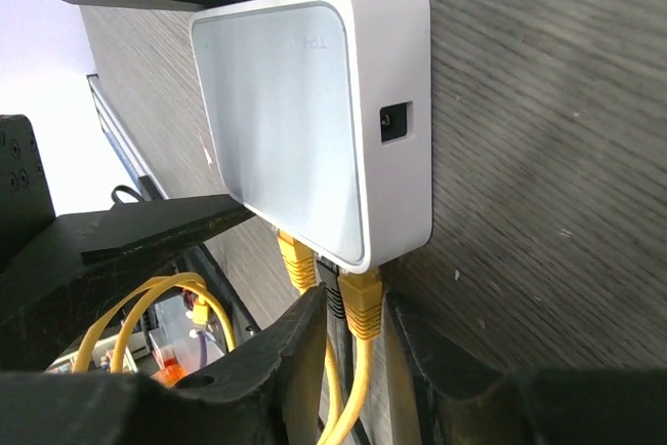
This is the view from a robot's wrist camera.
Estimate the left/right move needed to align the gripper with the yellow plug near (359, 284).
right by 0.3 centimetres

